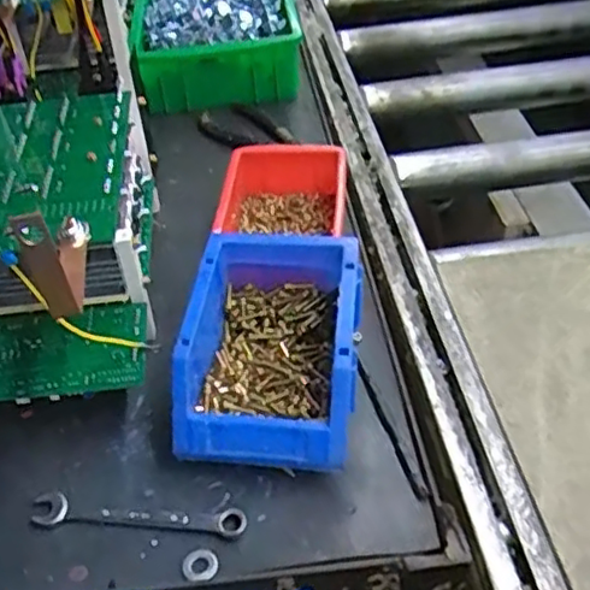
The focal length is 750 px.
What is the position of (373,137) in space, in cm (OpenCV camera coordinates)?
(8.1, -16.1, 76.9)

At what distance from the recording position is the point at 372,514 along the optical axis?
44.5cm

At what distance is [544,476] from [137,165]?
0.374 m

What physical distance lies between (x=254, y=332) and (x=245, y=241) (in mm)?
65

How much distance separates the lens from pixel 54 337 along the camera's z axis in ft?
1.625

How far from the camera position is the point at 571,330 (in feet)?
1.810

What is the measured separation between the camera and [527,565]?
1.419 ft

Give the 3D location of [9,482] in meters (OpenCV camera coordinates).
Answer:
(-0.184, 0.120, 0.474)

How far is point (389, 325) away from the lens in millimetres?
557

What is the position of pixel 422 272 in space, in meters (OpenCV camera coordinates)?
(0.102, -0.018, 0.608)

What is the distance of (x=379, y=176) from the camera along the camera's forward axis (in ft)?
2.319

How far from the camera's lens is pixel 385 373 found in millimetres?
519

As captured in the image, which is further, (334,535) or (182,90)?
(182,90)

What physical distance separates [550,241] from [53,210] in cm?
40.8

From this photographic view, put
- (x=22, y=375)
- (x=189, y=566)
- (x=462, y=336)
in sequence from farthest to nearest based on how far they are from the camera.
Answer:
(x=462, y=336) > (x=22, y=375) > (x=189, y=566)

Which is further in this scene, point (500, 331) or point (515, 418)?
point (500, 331)

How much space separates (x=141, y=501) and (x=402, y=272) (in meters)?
0.283

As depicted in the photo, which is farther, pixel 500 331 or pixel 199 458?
pixel 500 331

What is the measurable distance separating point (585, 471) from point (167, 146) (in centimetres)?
48.1

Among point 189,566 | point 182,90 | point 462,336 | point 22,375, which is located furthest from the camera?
point 182,90

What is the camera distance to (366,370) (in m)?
0.512

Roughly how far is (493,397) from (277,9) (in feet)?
1.621

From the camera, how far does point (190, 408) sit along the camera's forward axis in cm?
45.2
